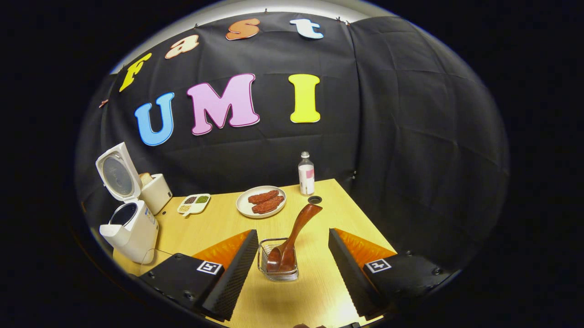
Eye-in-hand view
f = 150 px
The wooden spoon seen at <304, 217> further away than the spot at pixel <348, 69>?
no
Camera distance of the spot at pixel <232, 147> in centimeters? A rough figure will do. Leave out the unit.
68
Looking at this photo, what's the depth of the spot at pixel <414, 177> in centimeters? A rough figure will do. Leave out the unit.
53
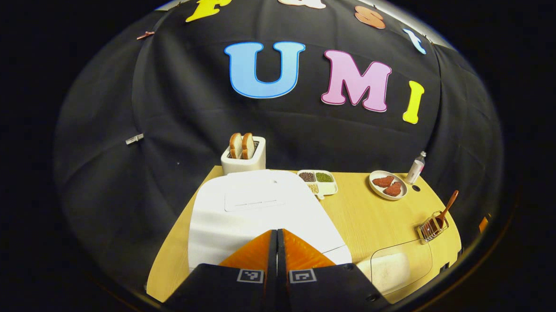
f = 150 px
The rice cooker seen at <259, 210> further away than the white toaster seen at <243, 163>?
no
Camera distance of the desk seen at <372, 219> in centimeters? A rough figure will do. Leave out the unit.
39
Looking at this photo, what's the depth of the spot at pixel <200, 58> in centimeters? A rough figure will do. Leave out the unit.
46
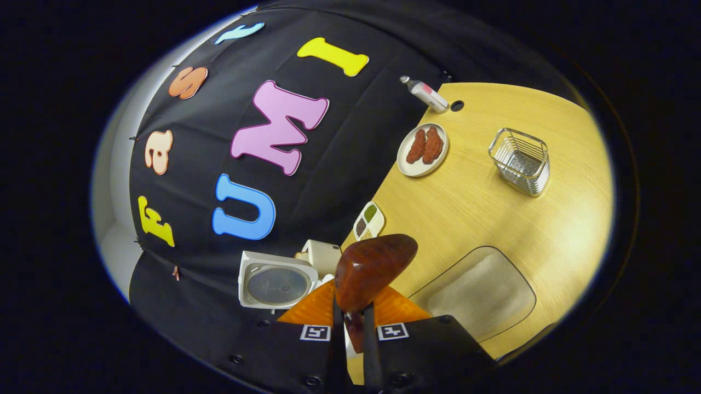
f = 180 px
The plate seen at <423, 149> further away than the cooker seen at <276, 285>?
yes
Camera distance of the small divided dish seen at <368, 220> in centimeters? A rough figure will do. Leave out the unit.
64
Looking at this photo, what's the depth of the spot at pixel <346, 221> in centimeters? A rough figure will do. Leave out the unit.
81
